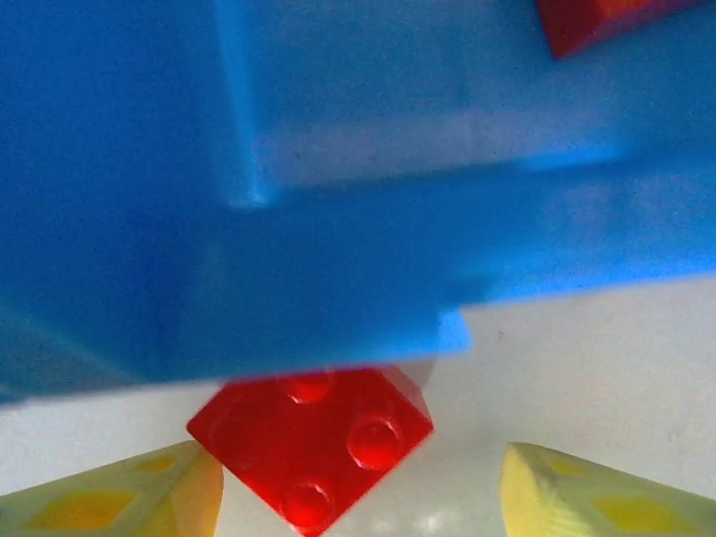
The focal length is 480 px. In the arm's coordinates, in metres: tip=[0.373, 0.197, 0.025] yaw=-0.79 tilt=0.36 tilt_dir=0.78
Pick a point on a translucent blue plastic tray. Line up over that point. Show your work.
Translucent blue plastic tray: at (218, 188)
Where the gripper would land: (363, 465)
Gap right in the image ≈ -0.028 m
Gap up in the image ≈ 0.054 m
Image right, in the arm's axes = (cos(yaw), sin(yaw)) = (cos(-0.79), sin(-0.79)) = (0.704, -0.710)
Image up, in the arm's axes = (-sin(yaw), cos(yaw)) = (0.710, 0.704)
Move = gap right × image right + gap up × image up = -0.028 × (0.704, -0.710) + 0.054 × (0.710, 0.704) = (0.019, 0.058) m
Target = tip + move = (0.373, 0.197) + (0.019, 0.058) = (0.392, 0.255) m
Distance to move = √(0.019² + 0.058²) = 0.061 m
Lined up before moving (within 0.02 m)? 0.061 ≥ 0.02, so no
